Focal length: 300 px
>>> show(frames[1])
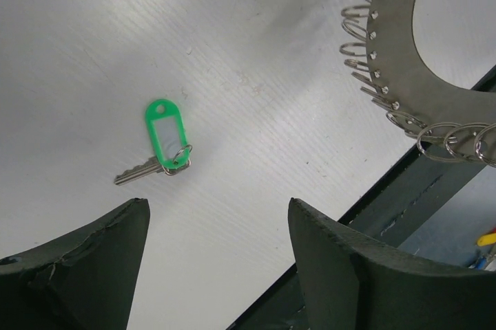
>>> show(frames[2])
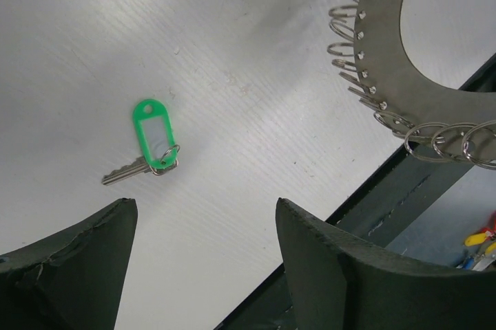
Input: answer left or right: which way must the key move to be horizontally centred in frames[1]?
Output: right
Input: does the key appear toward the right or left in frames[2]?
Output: left
